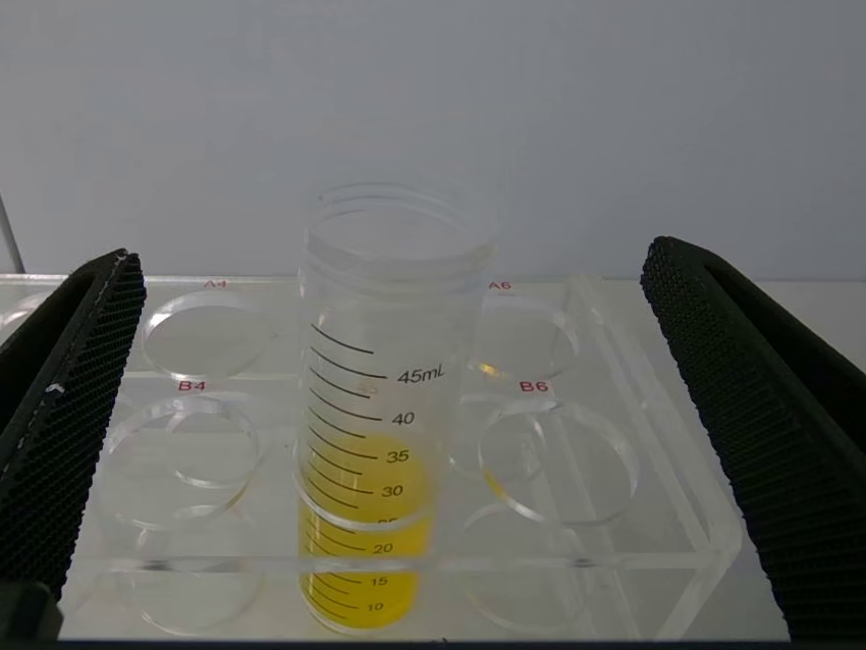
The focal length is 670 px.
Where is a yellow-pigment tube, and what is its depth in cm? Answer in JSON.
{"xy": [378, 405], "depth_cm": 10.3}
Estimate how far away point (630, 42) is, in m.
0.24
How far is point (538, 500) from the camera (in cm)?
19.8
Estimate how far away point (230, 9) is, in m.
0.23
